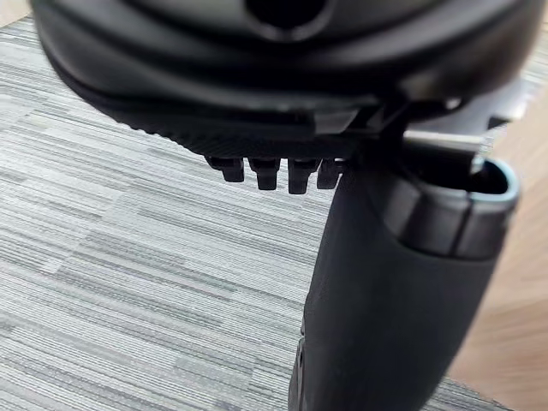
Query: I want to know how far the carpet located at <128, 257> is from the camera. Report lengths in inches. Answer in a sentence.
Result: Its depth is about 23.3 inches.
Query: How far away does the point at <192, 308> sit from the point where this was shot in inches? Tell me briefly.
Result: Around 21.4 inches.
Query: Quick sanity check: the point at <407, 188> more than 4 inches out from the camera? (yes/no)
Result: no
